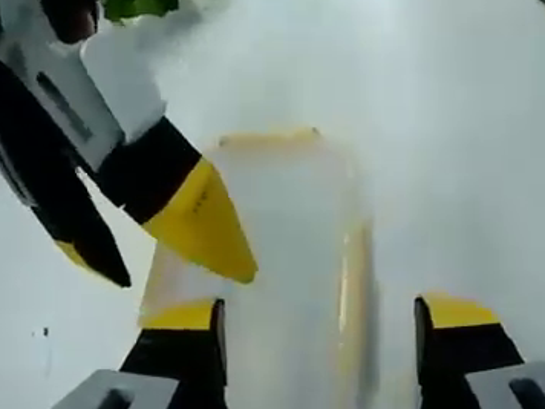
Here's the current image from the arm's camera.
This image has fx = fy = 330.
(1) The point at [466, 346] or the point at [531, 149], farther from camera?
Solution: point at [531, 149]
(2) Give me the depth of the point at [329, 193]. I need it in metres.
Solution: 0.238
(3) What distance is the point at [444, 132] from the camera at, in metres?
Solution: 0.220
